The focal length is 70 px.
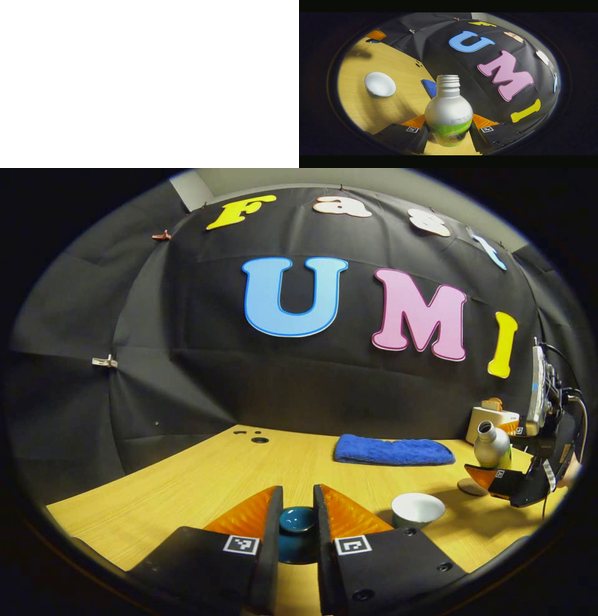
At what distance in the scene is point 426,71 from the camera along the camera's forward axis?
1.842 ft

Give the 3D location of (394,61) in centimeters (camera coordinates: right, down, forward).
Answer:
(-27.5, -16.6, 24.1)

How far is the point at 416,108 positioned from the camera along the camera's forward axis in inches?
8.37

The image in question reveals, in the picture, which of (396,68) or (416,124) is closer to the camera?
(416,124)

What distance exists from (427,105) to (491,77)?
0.421 m

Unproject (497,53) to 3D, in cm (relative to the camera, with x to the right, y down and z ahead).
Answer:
(33.8, -28.5, 31.9)

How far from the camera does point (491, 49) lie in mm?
333

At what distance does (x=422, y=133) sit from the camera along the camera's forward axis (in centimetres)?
6.6

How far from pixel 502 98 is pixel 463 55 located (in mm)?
430

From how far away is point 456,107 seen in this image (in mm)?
85

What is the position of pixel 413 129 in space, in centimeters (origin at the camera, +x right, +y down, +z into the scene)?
(-4.5, 5.8, 6.8)

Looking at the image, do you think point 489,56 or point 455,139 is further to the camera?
point 489,56

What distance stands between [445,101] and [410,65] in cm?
41.7

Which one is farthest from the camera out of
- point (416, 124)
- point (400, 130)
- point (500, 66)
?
point (500, 66)

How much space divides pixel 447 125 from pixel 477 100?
15.57 inches

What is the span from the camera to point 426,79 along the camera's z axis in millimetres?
454

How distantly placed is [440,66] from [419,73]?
17.7 cm

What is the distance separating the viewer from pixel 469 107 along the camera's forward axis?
0.315 ft

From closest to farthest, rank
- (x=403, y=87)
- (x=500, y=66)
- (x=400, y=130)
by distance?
(x=400, y=130) → (x=403, y=87) → (x=500, y=66)

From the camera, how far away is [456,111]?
8.2cm

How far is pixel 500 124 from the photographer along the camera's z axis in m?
0.066

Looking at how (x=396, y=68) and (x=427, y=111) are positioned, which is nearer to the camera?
(x=427, y=111)
